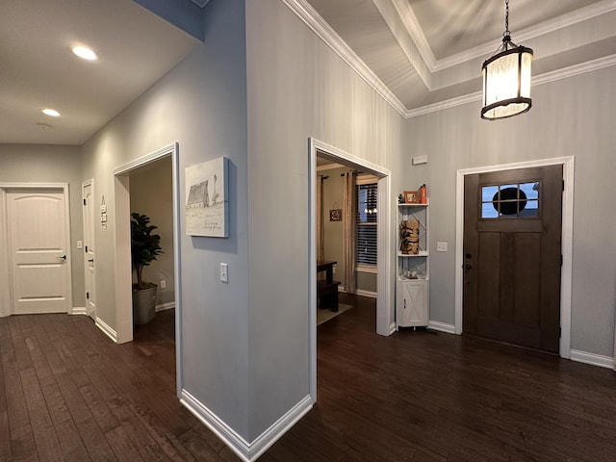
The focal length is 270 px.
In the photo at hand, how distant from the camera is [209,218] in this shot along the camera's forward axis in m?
1.82

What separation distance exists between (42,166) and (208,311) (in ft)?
14.9

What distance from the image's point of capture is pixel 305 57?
2004 mm

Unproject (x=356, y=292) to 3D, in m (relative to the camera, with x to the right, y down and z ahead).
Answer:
(1.01, 1.28, 5.58)

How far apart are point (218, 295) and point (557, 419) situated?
2.64m

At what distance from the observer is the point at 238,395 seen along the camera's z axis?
173 centimetres

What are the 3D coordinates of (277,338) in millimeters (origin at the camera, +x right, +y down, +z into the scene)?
(-209, 740, 1845)

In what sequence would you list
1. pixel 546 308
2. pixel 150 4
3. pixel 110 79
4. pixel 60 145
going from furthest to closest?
pixel 60 145 > pixel 546 308 > pixel 110 79 > pixel 150 4

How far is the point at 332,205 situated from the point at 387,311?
9.96 ft

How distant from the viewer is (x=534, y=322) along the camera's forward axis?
3.02 metres

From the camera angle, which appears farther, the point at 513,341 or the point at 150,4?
the point at 513,341

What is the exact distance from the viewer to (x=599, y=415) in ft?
6.61

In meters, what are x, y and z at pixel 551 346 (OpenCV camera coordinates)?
(2.67, 1.26, 2.94)

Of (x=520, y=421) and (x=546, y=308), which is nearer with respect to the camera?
(x=520, y=421)

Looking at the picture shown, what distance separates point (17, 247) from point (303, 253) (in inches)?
204

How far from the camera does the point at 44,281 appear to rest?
4.42m

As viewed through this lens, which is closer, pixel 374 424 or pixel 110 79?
pixel 374 424

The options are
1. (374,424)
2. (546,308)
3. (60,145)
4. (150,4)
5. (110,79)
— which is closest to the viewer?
(150,4)

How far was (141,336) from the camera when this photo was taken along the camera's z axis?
3.46 metres

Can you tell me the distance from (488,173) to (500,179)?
0.15 m

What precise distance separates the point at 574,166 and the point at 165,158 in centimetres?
406

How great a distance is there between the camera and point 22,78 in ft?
7.49

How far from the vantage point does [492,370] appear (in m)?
2.65
